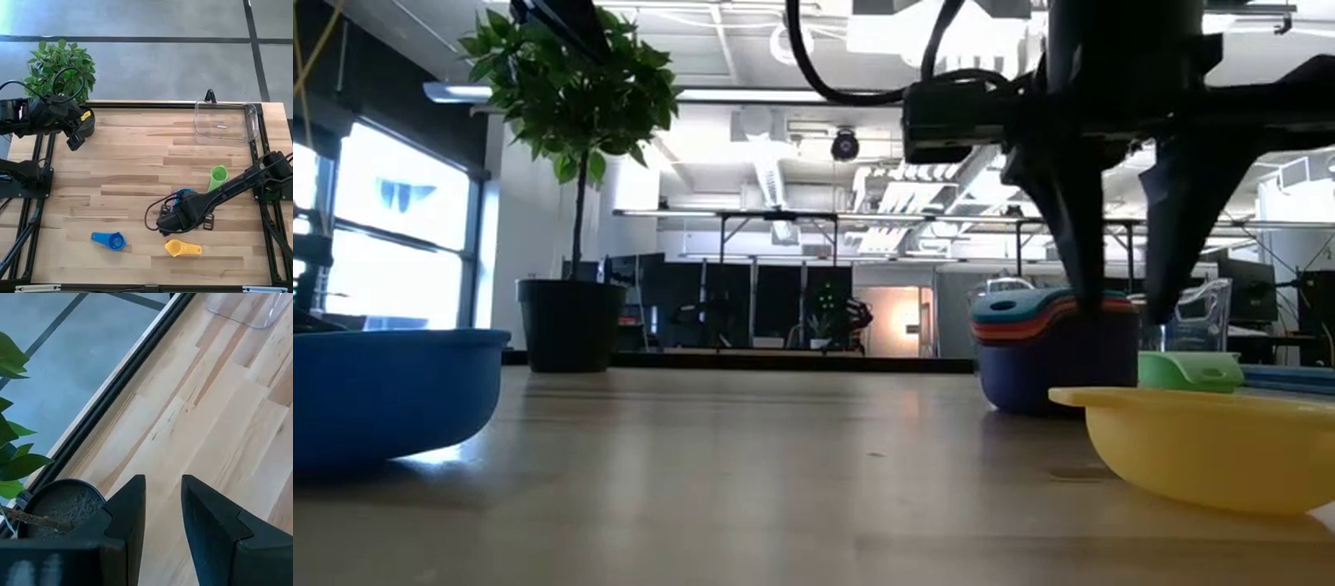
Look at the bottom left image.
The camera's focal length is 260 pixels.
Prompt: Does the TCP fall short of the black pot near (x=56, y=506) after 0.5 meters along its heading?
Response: no

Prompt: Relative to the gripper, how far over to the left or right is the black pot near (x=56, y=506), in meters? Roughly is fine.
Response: 0.13 meters left

